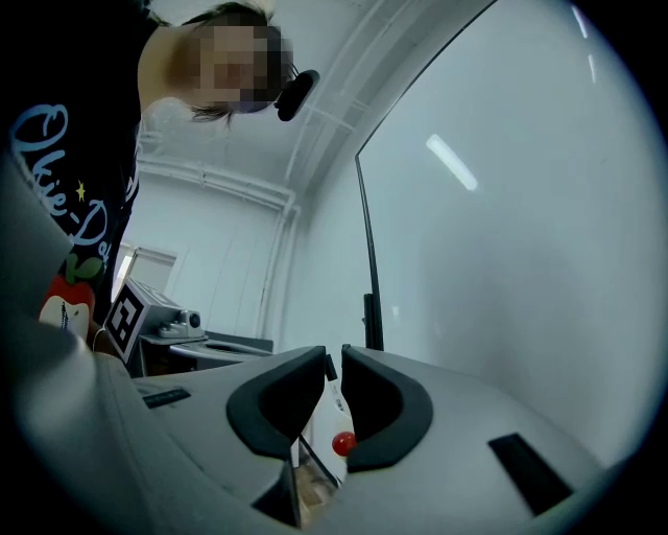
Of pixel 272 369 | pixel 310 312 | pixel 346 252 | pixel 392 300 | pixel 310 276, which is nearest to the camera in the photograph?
pixel 272 369

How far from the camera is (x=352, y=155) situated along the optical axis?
137.7 centimetres

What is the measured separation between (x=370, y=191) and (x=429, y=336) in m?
0.38

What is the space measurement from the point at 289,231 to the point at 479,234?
2046 millimetres

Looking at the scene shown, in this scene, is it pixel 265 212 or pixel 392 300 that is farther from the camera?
pixel 265 212

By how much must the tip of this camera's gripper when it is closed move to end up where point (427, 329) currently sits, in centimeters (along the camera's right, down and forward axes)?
(13.9, 3.8, 9.0)

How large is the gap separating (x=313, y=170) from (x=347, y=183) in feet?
3.04

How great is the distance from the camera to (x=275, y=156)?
1.92 meters

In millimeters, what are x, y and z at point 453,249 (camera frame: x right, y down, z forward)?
(162, -23, 185)

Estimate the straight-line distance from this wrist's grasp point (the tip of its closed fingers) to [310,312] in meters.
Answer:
1.32

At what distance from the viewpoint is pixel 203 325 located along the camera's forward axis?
1.17 metres

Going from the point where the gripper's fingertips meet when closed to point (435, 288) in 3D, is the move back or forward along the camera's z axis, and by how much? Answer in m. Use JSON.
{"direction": "forward", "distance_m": 0.093}

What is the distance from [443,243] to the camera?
201 mm

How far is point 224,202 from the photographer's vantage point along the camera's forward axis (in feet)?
5.64

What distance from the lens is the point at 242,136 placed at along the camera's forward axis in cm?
160.3

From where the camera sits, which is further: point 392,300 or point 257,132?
point 257,132

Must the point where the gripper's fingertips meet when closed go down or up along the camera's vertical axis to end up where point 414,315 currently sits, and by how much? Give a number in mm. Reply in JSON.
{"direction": "down", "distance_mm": 23}

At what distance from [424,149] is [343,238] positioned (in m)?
0.91

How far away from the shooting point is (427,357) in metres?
0.18

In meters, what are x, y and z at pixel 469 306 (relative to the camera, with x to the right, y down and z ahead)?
(0.161, 0.049, 0.152)

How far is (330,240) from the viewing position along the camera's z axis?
1352 millimetres

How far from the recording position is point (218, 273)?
1419 millimetres

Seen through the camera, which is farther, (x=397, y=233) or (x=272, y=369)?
(x=397, y=233)

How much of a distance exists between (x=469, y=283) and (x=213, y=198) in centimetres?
247.7

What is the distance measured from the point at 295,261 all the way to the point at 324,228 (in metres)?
0.58

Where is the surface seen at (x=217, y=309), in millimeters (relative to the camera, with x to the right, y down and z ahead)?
(-1137, 425, 1293)

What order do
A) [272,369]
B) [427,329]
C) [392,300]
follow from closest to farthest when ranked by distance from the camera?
[272,369], [427,329], [392,300]
